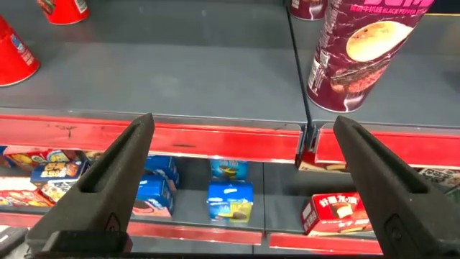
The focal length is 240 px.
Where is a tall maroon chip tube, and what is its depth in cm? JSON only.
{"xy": [369, 25], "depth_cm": 18.4}
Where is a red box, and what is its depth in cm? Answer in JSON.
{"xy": [334, 215], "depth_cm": 48.6}
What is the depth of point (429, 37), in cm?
34.0
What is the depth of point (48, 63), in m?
0.313
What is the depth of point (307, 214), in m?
0.538
